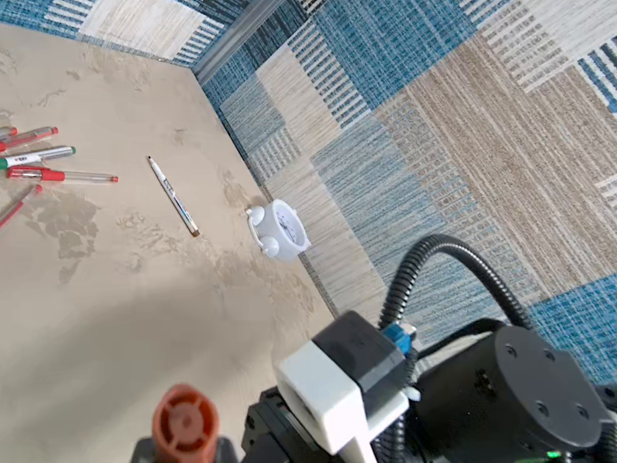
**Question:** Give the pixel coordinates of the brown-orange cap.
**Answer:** <186, 424>

